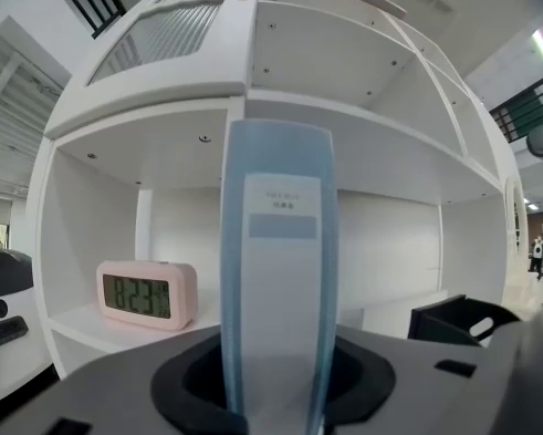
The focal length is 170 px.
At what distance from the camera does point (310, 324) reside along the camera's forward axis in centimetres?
6.1

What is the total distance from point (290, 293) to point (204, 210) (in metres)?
0.397

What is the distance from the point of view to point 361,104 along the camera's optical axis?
18.42 inches

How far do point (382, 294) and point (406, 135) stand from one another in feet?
1.423

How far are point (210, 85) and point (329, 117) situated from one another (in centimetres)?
12.7

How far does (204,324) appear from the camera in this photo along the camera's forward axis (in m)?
0.169

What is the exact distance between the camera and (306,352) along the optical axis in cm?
5.8

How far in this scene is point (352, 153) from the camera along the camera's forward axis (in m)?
0.241

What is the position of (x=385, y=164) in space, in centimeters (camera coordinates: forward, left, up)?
(26.2, -20.1, 9.8)

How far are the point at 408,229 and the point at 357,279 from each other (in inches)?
9.56

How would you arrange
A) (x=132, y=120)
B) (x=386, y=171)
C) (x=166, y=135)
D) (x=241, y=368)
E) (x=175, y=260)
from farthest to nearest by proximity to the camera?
(x=175, y=260)
(x=386, y=171)
(x=166, y=135)
(x=132, y=120)
(x=241, y=368)

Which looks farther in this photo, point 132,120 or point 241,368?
point 132,120

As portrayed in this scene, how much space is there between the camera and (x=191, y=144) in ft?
0.629

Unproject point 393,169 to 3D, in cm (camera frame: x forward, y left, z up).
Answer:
(27.8, -23.1, 9.5)

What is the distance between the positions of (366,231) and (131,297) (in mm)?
520

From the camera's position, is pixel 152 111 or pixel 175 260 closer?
pixel 152 111

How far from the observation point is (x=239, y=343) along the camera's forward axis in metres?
0.056

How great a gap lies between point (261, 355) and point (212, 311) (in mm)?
190

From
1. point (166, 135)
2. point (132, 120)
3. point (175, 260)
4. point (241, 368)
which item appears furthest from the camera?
point (175, 260)

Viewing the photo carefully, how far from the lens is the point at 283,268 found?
2.52 inches

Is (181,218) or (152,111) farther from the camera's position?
(181,218)

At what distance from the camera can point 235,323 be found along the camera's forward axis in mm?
58

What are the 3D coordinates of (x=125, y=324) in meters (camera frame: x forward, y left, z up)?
(0.137, 0.178, -0.126)
